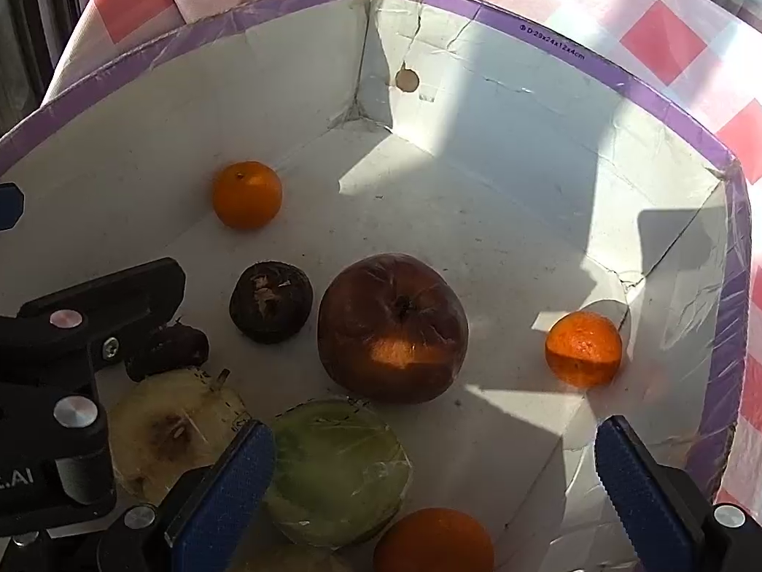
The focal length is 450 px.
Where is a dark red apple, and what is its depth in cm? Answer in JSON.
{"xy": [394, 327], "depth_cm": 17.0}
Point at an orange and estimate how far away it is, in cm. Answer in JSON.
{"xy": [434, 560], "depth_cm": 14.2}
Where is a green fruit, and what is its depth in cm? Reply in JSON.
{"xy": [337, 471], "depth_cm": 14.5}
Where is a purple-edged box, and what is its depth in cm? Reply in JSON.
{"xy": [724, 230], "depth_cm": 16.8}
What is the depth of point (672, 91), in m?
0.32
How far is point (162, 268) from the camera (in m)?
0.10
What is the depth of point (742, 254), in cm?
14.5
